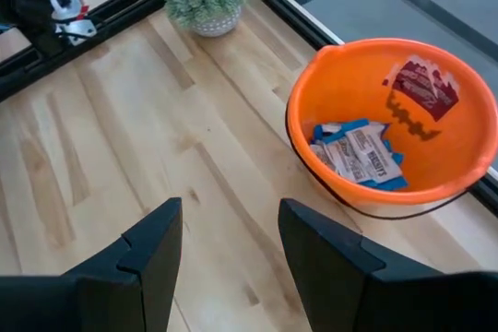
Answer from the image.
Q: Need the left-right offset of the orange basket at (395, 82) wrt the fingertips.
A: right by 18.7 cm
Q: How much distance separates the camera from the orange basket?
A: 32.0 cm
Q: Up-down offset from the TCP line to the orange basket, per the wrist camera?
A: up by 2.6 cm
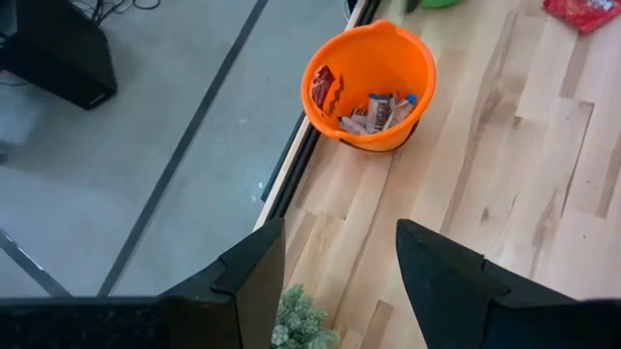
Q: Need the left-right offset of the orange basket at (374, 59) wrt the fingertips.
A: right by 7.7 cm
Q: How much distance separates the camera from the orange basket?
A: 45.5 cm
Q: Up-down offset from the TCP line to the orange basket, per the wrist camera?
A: up by 6.1 cm
